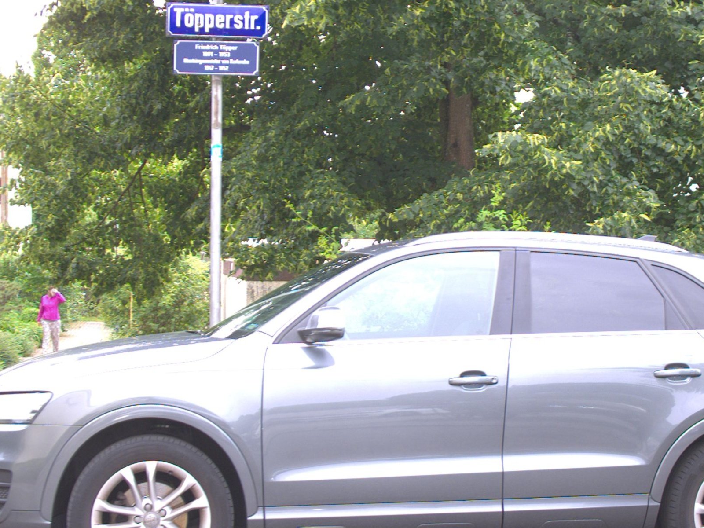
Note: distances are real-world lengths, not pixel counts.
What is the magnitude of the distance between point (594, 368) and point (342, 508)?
125 cm

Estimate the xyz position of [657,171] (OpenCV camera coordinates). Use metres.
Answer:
(2.09, -0.63, 10.30)

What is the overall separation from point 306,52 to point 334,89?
106cm

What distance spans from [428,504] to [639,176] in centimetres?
459

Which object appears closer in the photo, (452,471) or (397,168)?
(452,471)

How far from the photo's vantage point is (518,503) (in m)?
6.40

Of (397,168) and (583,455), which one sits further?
(397,168)

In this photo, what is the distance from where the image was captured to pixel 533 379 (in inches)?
255

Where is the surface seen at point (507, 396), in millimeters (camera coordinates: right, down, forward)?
(659, 554, 6383)

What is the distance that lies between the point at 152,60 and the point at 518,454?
28.2 feet

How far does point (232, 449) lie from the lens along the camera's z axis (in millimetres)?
6259

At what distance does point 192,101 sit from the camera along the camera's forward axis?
1413cm

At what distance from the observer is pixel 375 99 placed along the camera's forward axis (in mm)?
12252

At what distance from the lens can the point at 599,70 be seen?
37.3 feet

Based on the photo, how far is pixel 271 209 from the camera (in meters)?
12.1

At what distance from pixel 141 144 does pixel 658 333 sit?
7903 mm

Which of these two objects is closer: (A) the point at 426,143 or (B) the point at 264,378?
(B) the point at 264,378

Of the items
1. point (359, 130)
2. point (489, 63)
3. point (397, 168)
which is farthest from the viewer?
point (397, 168)

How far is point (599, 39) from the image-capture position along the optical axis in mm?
11116

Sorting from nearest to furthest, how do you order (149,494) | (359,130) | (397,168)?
(149,494), (359,130), (397,168)

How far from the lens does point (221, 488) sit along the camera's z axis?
20.7 feet

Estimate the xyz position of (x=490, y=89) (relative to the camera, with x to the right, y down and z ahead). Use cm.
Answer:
(93, -117, 1012)

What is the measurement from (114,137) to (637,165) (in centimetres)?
631
